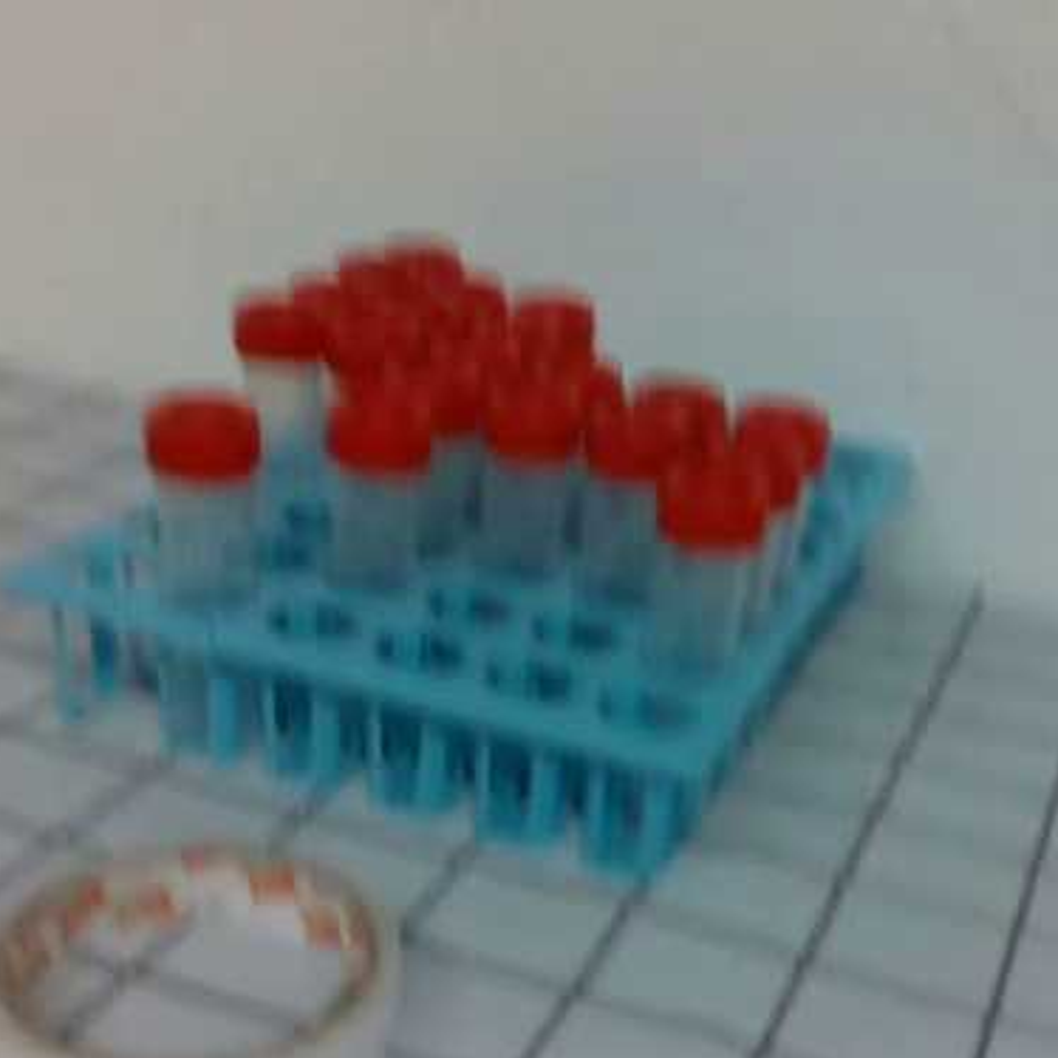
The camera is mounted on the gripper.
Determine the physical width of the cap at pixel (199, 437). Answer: 2.6 centimetres
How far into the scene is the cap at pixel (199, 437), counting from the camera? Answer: 40.8 centimetres
